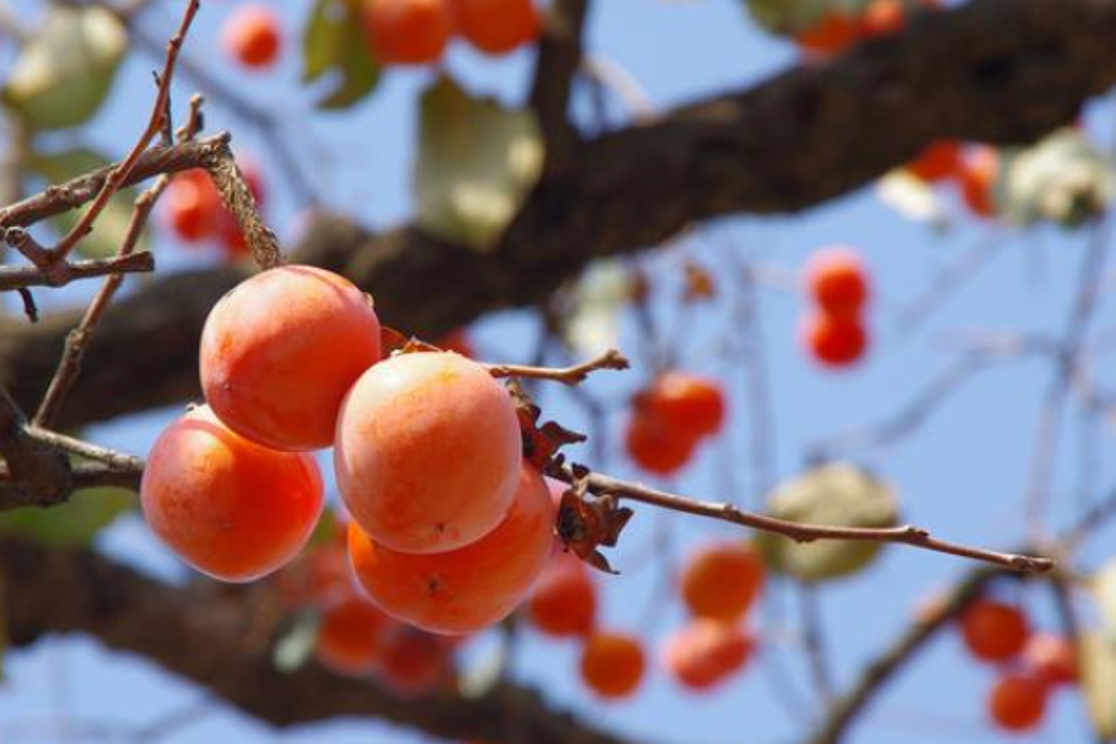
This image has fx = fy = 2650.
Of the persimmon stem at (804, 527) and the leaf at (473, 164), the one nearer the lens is the persimmon stem.
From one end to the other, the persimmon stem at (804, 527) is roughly 14.5 cm.
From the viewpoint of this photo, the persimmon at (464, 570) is 77.1 cm away.
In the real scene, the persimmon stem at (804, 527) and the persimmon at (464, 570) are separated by 10.0 cm, point to point.
